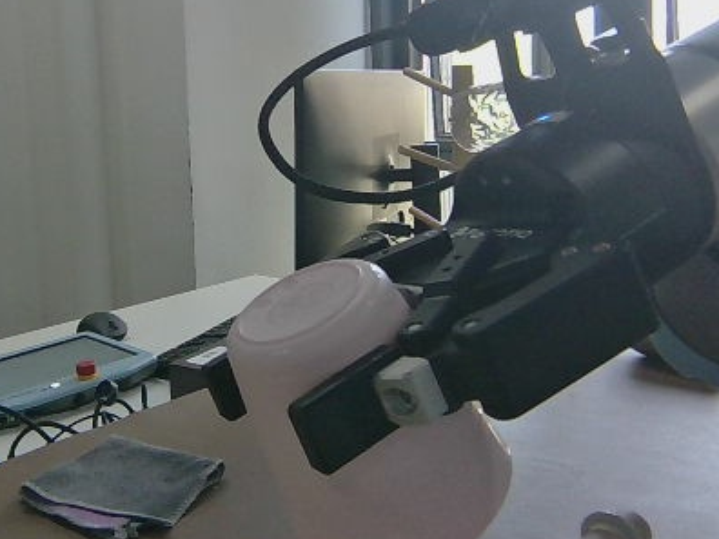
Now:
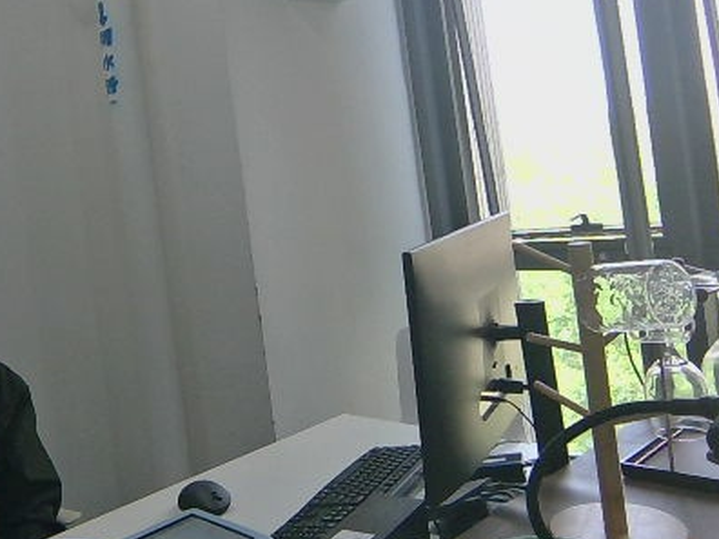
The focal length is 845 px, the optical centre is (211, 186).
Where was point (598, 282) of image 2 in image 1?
[473, 101]
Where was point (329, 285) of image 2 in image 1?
[264, 165]
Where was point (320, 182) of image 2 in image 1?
[265, 61]
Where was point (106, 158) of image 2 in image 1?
[50, 20]
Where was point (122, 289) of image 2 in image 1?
[59, 153]
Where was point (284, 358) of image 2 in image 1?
[212, 229]
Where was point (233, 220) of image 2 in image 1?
[172, 89]
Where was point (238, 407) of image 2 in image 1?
[164, 274]
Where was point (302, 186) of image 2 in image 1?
[245, 62]
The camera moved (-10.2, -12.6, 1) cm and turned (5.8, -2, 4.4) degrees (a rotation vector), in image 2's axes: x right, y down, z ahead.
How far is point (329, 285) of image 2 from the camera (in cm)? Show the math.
Same point in image 1: (264, 165)
Lens distortion: small
Without the rotation = (264, 165) rotated by (-5.8, 2, -4.4) degrees = (295, 245)
Shift in y = 245 - 285 = -40 px
Pixels from centre = 245 - 186 = 59 px
Depth = (focal length × move down - pixels from centre × move ahead) / shift = (845 × (-12.6) - 59 × 1) / (-40) = (-10647 - 59) / (-40) = -10706 / (-40) = 267.6 cm
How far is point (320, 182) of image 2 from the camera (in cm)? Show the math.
Same point in image 1: (265, 61)
Lens distortion: small
Without the rotation = (265, 61) rotated by (-5.8, 2, -4.4) degrees = (288, 142)
Shift in y = 142 - 182 = -40 px
Pixels from centre = 142 - 186 = -44 px
Depth = (focal length × move down - pixels from centre × move ahead) / shift = (845 × (-12.6) - (-44) × 1) / (-40) = (-10647 - (-44)) / (-40) = -10603 / (-40) = 265.1 cm
